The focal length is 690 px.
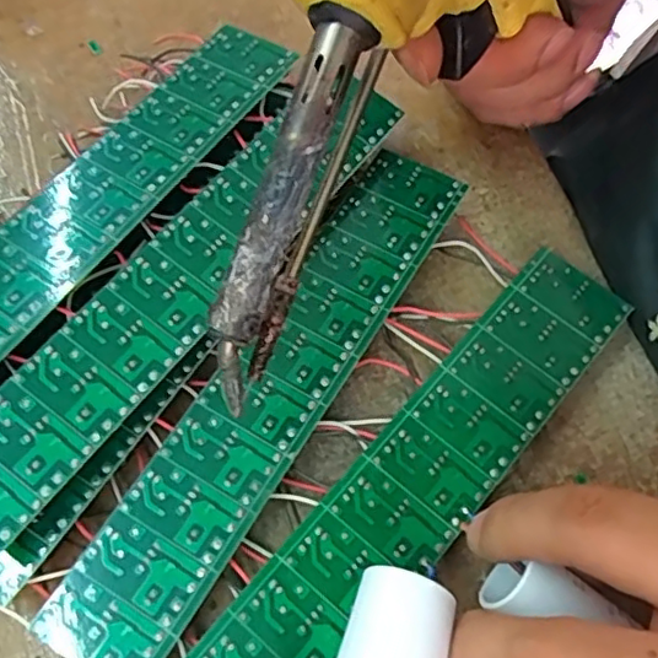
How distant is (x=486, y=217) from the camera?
276 millimetres

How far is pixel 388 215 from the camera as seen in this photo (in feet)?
0.85

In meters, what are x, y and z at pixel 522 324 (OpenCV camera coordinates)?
(0.068, -0.001, 0.239)

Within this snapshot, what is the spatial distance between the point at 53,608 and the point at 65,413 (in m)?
0.06

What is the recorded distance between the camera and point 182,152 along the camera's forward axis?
0.25 metres

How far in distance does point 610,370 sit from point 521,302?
42mm

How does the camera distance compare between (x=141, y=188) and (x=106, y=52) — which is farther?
(x=106, y=52)

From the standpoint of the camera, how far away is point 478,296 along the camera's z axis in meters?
0.26

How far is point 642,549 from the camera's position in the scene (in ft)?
0.50

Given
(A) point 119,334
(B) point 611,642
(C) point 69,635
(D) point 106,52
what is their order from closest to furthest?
(B) point 611,642 < (C) point 69,635 < (A) point 119,334 < (D) point 106,52

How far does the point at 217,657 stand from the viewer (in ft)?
0.64

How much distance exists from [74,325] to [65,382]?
0.02 metres

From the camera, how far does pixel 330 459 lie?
234 millimetres

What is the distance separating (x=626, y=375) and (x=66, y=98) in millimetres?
253

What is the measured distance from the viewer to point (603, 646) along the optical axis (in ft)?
0.47

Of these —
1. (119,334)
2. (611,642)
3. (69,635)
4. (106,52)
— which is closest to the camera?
(611,642)

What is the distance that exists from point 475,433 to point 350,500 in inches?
1.82

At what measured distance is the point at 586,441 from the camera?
0.772 ft

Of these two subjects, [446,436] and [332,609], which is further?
[446,436]

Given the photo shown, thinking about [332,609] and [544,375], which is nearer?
[332,609]

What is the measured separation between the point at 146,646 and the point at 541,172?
0.747ft

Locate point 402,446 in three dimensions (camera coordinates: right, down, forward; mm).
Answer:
(24, 38, 221)

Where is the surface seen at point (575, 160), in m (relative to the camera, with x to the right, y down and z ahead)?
(0.102, -0.069, 0.287)
